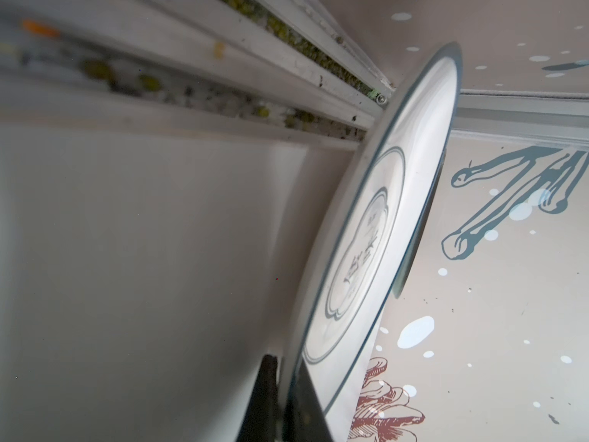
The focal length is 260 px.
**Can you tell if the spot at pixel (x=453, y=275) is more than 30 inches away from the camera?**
No.

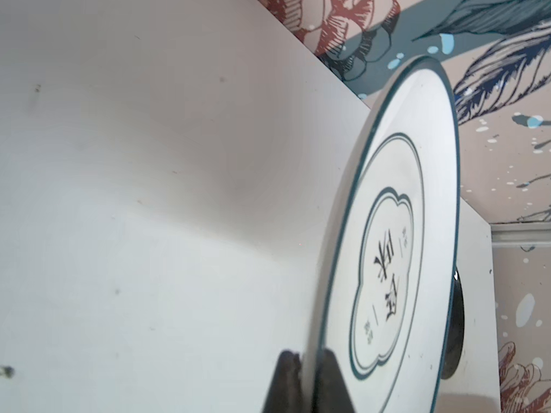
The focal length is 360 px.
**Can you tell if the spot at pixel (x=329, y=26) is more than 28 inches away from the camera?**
No.

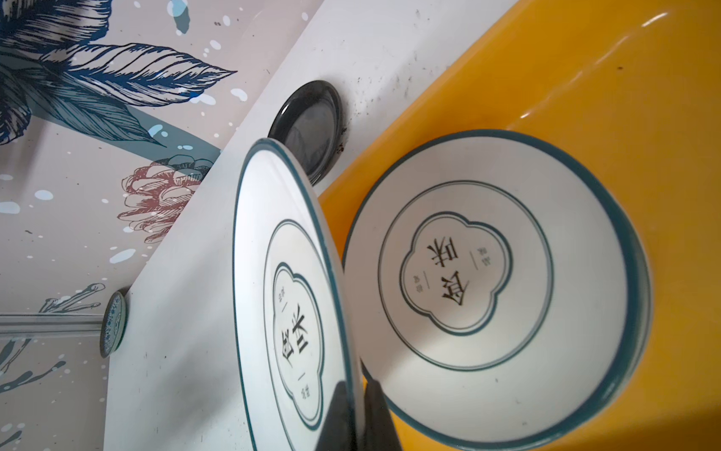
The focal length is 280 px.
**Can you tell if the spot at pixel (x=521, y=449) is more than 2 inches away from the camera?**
Yes.

